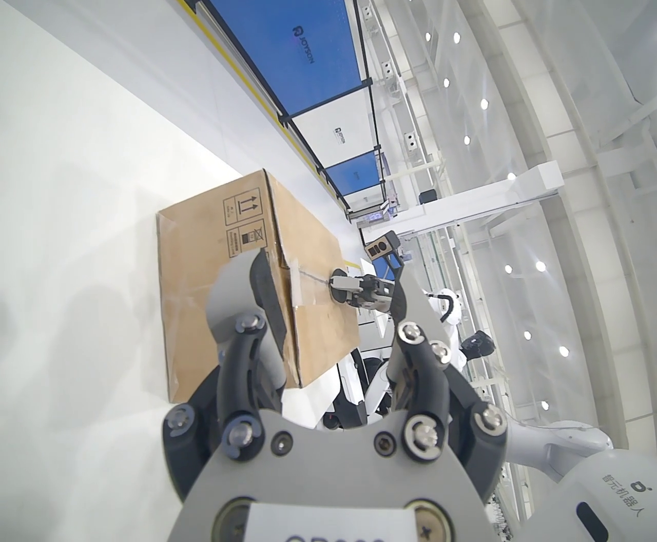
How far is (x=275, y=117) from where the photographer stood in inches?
109.26

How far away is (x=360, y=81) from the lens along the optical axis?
8.570 ft

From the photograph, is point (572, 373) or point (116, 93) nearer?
point (116, 93)

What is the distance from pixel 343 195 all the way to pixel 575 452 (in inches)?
207.41

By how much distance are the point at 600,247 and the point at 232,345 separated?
22.423 ft

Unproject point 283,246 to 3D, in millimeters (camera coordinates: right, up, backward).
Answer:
(-55, 27, -269)

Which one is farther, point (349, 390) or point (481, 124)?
point (481, 124)

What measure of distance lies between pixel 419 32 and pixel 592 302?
703.6cm

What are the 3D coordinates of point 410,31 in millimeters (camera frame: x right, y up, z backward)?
(1697, 5428, -5214)

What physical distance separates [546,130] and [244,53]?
17.770 ft

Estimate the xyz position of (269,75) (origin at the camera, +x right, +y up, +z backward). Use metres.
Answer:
(-0.640, 1.916, -2.320)

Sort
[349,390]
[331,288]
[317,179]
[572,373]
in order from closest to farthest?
[331,288]
[349,390]
[317,179]
[572,373]

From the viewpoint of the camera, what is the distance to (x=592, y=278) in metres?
4.498

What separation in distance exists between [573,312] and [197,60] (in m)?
7.544

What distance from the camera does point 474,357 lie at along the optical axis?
6.382ft

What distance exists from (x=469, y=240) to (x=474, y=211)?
3.366 ft

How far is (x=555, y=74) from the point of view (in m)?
4.082

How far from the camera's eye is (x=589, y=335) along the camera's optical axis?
489.8 centimetres

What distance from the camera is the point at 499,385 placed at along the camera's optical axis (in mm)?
5855

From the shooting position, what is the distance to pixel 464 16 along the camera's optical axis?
15.308 ft

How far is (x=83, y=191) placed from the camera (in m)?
0.233

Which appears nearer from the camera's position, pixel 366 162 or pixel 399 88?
pixel 366 162

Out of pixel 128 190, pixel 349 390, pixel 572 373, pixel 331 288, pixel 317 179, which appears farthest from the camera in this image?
pixel 572 373
